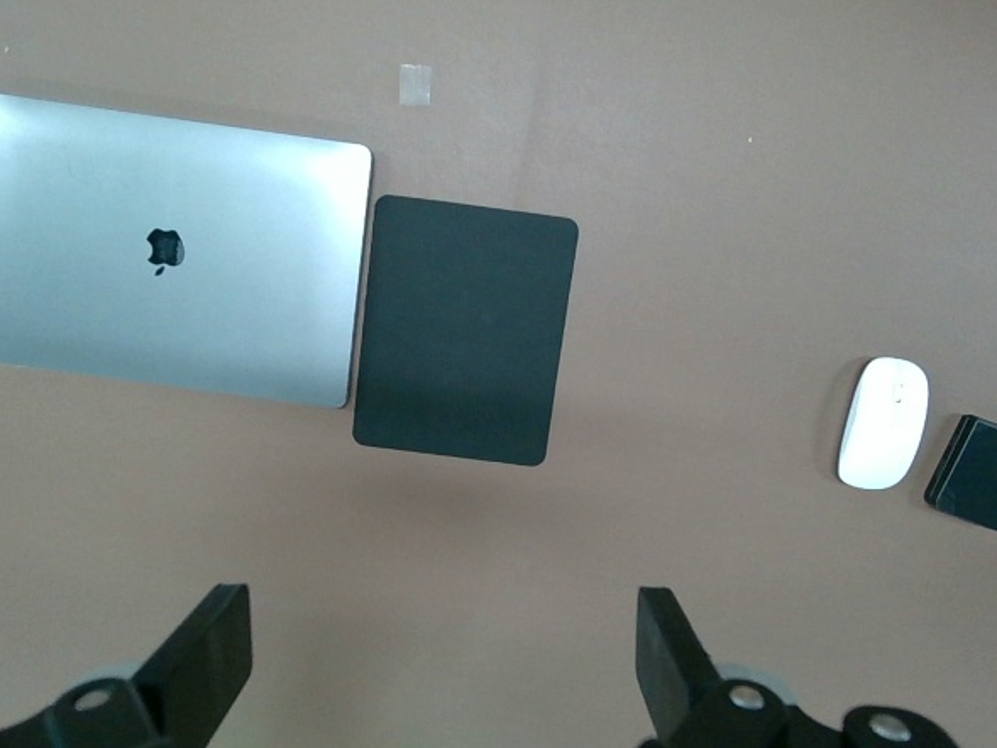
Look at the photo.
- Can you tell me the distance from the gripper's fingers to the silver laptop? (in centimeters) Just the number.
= 44.3
